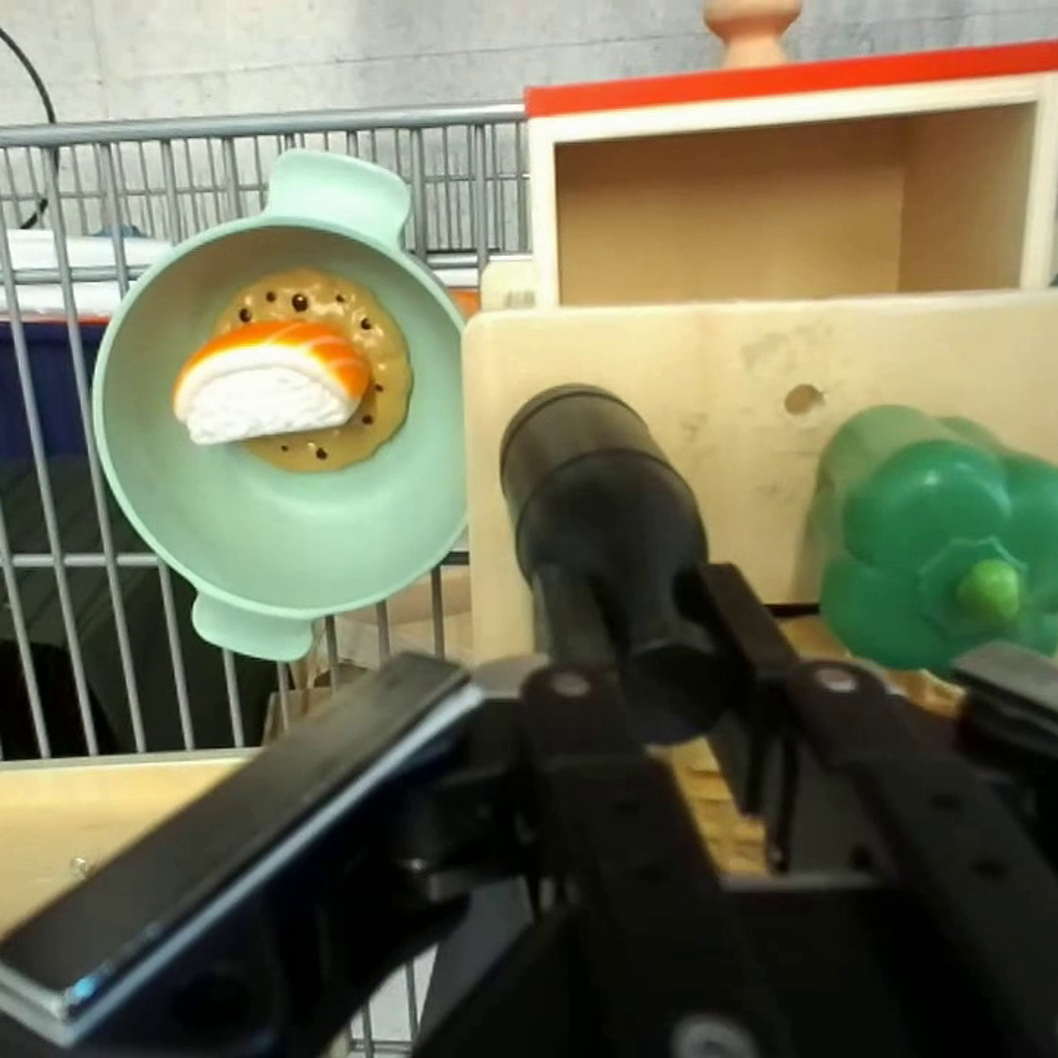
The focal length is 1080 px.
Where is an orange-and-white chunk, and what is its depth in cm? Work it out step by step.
Location: (276, 390)
Endpoints: (173, 392), (371, 364)
Span in pixels = sqrt((371 - 173)^2 + (392 - 364)^2) = 200 px
Physical span ≈ 5.9 cm
Distance = focal length * physical span / span in pixels = 1080 * 5.9 / 200 = 31.9 cm
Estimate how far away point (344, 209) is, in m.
0.290
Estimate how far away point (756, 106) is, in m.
0.232
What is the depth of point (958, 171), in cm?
27.0
